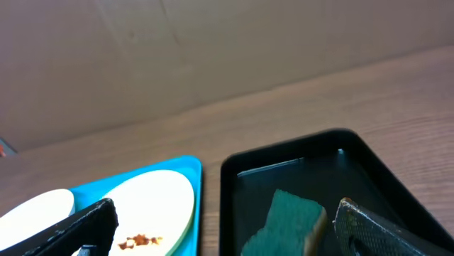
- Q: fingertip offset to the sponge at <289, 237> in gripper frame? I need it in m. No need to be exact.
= 0.06 right / 0.12 down / 0.09 forward
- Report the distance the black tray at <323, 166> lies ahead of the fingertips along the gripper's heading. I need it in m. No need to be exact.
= 0.20
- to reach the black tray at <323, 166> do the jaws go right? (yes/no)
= yes
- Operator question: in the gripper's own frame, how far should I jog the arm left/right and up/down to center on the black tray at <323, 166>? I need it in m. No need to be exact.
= 0.14 right / 0.11 down
